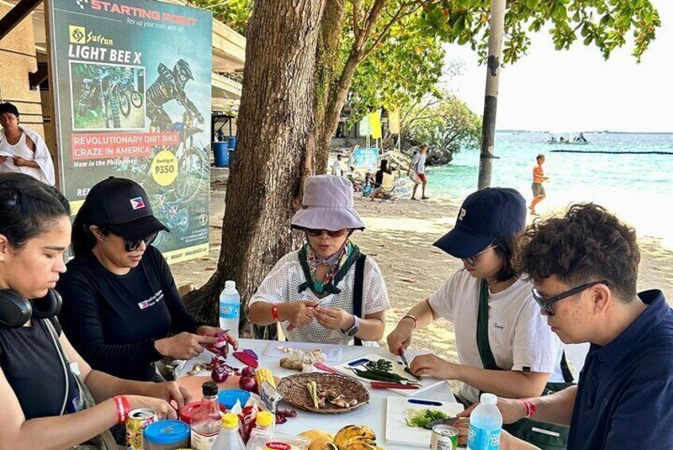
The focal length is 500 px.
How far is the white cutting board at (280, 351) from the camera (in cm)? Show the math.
Endpoints: (264, 348), (342, 354)
Real size ≈ 38.6 cm
Size in pixels = √((342 − 264)² + (354 − 348)²) = 78 px
Distance = focal length × real size / size in pixels = 500 × 38.6 / 78 = 247.4 cm
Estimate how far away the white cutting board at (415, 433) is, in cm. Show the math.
Endpoints: (386, 402), (463, 410)
Real size ≈ 27.2 cm
Size in pixels = √((463 − 386)² + (410 − 402)²) = 77 px
Distance = focal length × real size / size in pixels = 500 × 27.2 / 77 = 176.6 cm
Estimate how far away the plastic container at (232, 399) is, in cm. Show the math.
Endpoints: (218, 398), (250, 396)
Real size ≈ 11.4 cm
Size in pixels = √((250 − 218)² + (398 − 396)²) = 32 px
Distance = focal length × real size / size in pixels = 500 × 11.4 / 32 = 178.1 cm
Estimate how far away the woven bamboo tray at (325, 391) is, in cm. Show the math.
Endpoints: (277, 390), (369, 395)
Real size ≈ 36.3 cm
Size in pixels = √((369 − 277)² + (395 − 390)²) = 92 px
Distance = focal length × real size / size in pixels = 500 × 36.3 / 92 = 197.3 cm
